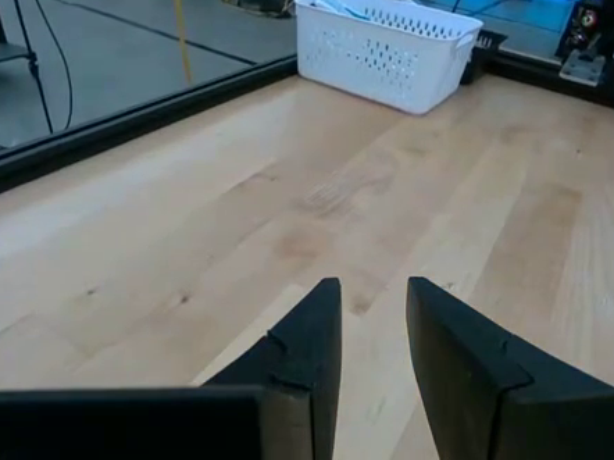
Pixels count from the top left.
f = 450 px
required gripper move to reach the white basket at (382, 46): Right by 4.3 centimetres; up by 6.0 centimetres; forward by 40.6 centimetres
